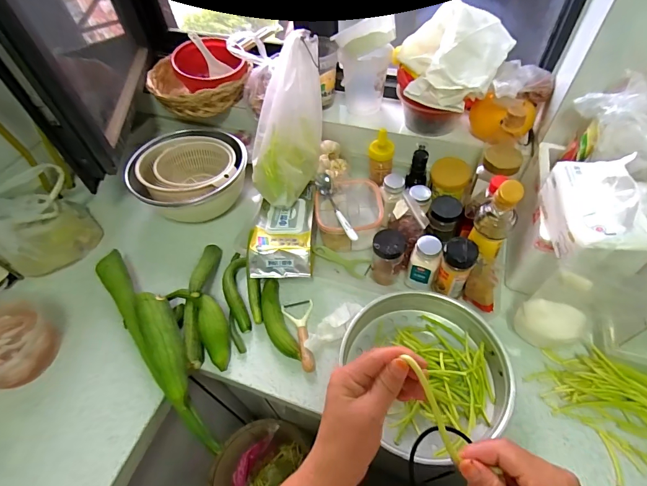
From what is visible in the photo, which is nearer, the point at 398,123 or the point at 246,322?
the point at 246,322

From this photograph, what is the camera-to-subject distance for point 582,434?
1.739ft

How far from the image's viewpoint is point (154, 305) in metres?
0.62

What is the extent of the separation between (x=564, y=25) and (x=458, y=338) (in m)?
0.63

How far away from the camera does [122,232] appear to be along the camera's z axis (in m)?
0.84

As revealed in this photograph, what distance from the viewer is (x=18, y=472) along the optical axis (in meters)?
0.55

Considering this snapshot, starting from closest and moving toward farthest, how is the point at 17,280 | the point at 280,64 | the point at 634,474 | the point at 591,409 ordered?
the point at 634,474
the point at 591,409
the point at 280,64
the point at 17,280

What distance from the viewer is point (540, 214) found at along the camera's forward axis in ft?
1.95

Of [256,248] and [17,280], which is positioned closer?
[256,248]

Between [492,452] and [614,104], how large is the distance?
1.871 ft

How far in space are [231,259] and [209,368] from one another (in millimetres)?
234

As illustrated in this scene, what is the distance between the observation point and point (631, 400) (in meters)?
0.55

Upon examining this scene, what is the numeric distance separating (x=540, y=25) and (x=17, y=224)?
1137 millimetres

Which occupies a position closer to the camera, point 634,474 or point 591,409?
point 634,474

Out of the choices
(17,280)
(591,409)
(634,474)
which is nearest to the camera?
(634,474)

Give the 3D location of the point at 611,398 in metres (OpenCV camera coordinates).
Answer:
(0.443, 0.240, 0.547)

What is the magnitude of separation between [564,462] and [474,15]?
77.9 centimetres

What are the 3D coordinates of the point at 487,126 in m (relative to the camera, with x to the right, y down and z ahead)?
(0.347, -0.246, 0.753)

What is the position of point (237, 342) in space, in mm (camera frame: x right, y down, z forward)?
(-158, 182, 650)

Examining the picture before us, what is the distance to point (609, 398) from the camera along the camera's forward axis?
0.55m

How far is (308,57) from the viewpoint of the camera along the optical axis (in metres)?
0.68

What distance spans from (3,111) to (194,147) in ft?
1.23

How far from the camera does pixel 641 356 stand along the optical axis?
588 mm
